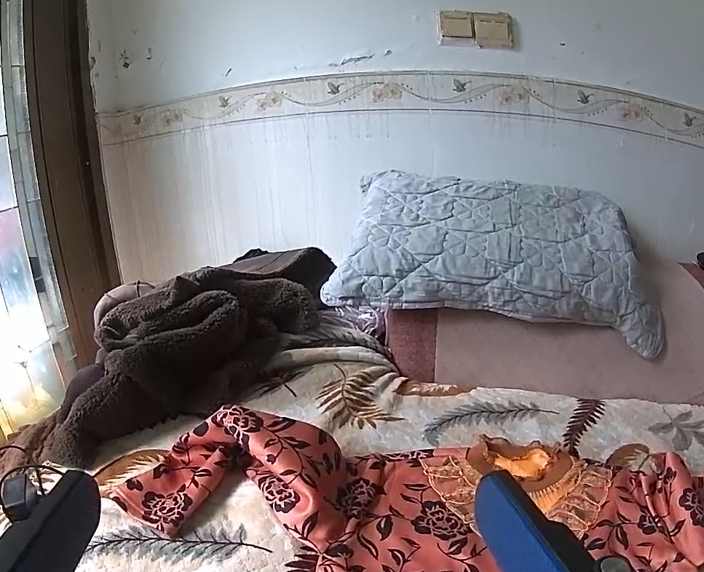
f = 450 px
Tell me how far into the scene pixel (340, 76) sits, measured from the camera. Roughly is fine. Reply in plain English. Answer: Close to 101 centimeters.
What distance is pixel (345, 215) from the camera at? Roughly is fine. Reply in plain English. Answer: It's roughly 112 centimeters from the lens.
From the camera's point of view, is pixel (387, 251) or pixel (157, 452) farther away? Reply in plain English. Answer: Farther: pixel (387, 251)
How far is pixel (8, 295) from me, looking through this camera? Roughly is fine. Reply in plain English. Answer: Roughly 86 centimeters.
